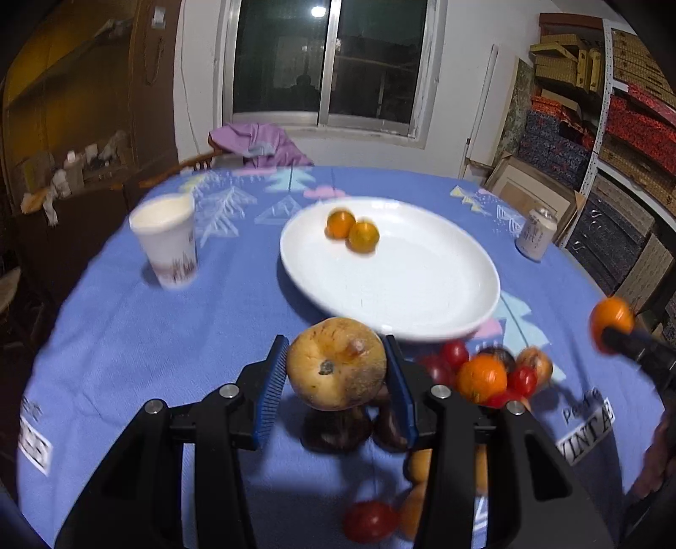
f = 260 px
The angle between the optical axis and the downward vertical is 50 degrees.
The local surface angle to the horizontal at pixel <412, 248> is 4 degrees.
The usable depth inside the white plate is 3.2 cm.
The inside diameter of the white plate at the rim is 24.4 cm.
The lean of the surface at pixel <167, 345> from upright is 90 degrees.
